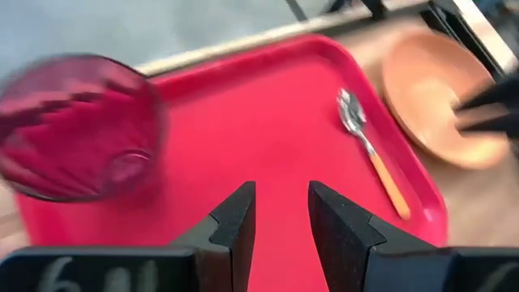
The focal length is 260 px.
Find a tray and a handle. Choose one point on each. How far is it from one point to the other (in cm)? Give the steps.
Tray: at (256, 129), depth ≈ 34.9 cm
Handle: at (401, 206), depth ≈ 35.9 cm
Offset in the image plane ≈ 22.4 cm
Depth offset = 35.9 − 34.9 = 1.0 cm
Total distance = √(offset in the image plane² + depth offset²) = √(22.4² + 1.0²) = 22.4 cm
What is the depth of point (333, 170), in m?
0.361
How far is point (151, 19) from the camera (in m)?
1.399
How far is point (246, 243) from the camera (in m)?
0.076
